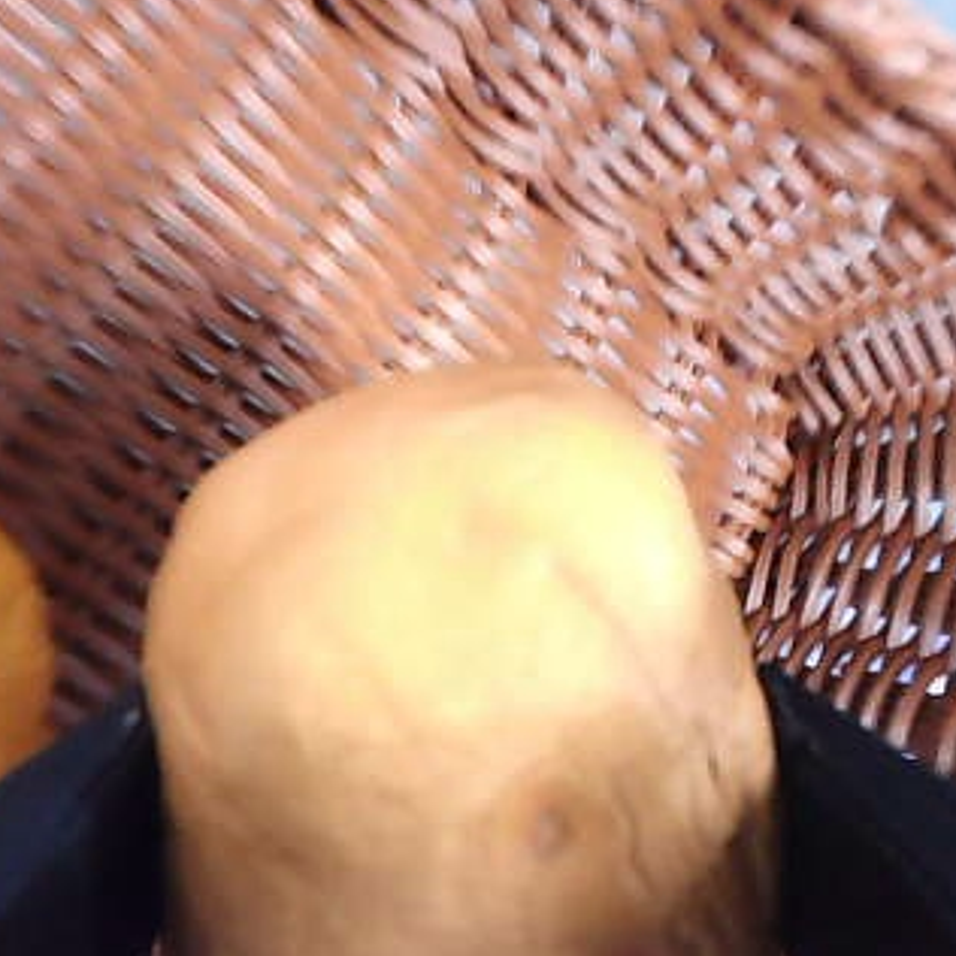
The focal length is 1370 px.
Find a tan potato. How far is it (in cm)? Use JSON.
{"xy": [458, 742], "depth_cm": 12.0}
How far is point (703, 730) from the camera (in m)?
0.128
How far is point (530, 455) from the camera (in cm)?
12.8
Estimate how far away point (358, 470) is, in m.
0.129
